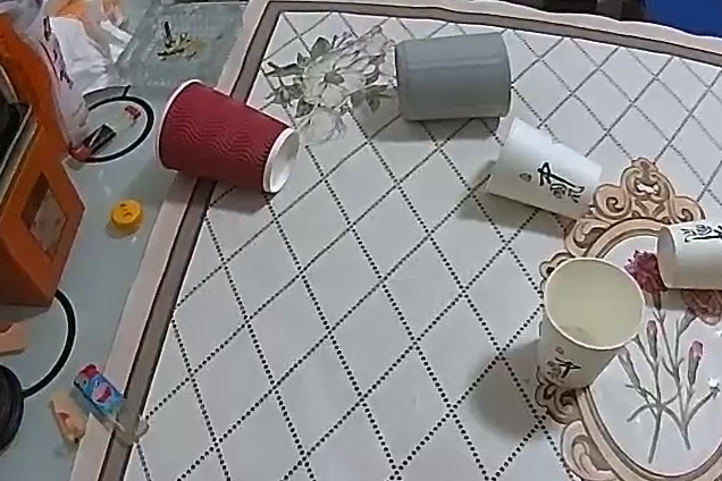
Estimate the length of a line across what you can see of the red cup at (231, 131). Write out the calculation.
Actual span ~ 7.4 cm
Edge pixels: (210, 179), (244, 103)
Span in the image = sqrt((244 - 210)**2 + (179 - 103)**2) = 83 px
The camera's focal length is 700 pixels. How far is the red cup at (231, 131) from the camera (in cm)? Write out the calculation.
Depth = focal length * actual span / span in the image = 700 * 7.4 / 83 = 62.4 cm
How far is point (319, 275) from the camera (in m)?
0.59
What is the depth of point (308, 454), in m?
0.51
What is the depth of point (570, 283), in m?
0.47
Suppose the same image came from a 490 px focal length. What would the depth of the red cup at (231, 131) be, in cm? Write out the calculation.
Depth = focal length * actual span / span in the image = 490 * 7.4 / 83 = 43.7 cm
